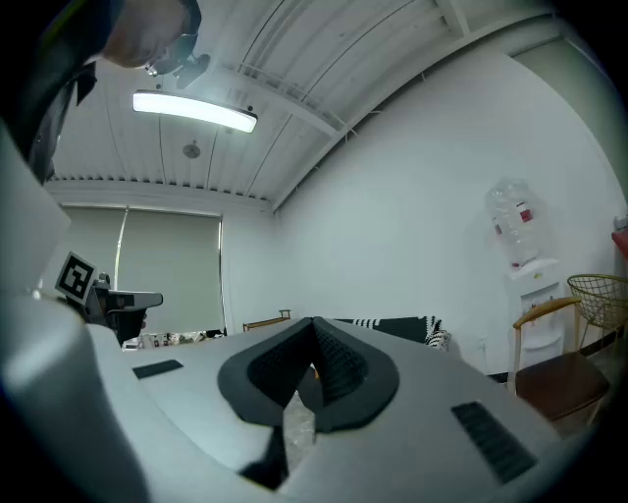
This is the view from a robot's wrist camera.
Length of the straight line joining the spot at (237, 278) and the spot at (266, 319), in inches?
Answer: around 31 inches
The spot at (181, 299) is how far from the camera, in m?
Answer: around 1.67 metres
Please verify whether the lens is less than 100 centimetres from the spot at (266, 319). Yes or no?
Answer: no
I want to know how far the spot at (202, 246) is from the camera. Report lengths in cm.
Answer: around 207 centimetres
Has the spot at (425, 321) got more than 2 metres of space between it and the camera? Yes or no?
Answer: no
